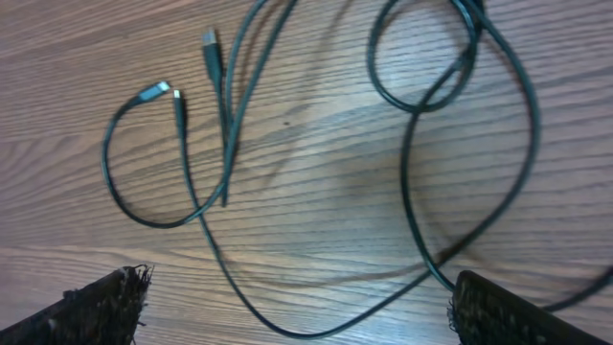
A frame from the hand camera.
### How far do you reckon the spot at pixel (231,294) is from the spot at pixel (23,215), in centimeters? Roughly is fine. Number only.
28

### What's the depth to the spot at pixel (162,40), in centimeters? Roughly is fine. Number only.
27

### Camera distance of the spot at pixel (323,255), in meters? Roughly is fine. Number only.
0.25

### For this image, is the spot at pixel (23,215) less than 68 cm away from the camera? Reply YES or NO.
YES

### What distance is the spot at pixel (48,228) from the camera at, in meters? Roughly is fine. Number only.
0.35

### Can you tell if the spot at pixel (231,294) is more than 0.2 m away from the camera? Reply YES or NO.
YES

